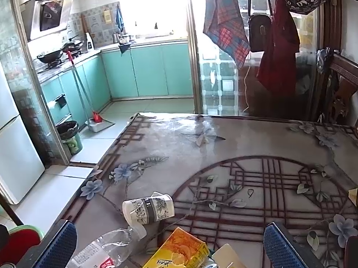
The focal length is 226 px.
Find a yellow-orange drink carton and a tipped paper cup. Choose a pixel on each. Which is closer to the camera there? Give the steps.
Yellow-orange drink carton: at (167, 267), depth ≈ 30.0 cm
Tipped paper cup: at (148, 208), depth ≈ 41.1 cm
Depths: 30.0 < 41.1
Closer to the camera: yellow-orange drink carton
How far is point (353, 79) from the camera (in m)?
0.629
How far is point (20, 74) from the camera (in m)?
1.507
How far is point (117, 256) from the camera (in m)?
0.339
